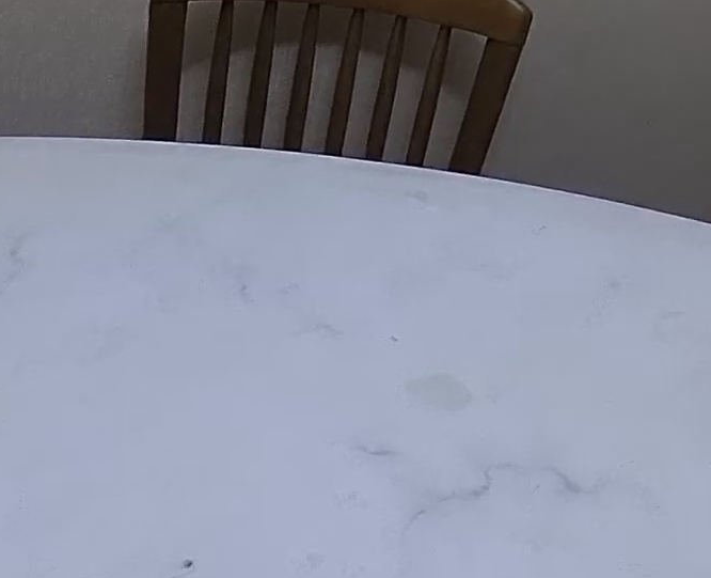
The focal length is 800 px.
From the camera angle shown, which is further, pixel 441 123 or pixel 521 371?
pixel 441 123

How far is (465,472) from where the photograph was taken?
22.6 centimetres

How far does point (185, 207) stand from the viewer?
0.329m

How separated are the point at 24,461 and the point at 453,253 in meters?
0.200

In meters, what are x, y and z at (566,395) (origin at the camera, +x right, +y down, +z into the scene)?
(0.073, 0.036, 0.269)

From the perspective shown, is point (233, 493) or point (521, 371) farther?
point (521, 371)

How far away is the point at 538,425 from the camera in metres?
0.252

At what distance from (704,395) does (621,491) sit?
81 millimetres

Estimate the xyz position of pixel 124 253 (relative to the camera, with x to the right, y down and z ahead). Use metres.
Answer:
(-0.086, -0.015, 0.292)

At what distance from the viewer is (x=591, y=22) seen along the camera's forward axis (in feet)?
3.514

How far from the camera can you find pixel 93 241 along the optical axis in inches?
11.61

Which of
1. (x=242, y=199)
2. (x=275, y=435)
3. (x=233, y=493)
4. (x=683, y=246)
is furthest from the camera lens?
(x=683, y=246)

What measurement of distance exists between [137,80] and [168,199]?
2.398ft

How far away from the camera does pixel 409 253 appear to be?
331mm

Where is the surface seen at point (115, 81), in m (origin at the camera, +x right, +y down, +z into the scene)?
(-0.307, -0.279, 0.990)

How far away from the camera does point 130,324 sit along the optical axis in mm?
256

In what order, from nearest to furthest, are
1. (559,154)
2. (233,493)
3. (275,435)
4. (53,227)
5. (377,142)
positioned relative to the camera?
1. (233,493)
2. (275,435)
3. (53,227)
4. (377,142)
5. (559,154)

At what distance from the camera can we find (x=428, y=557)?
19.7cm

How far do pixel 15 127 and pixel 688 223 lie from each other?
0.863 meters

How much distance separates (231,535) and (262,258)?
137mm

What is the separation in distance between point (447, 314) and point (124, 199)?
0.468ft

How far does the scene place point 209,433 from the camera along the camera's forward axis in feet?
0.724
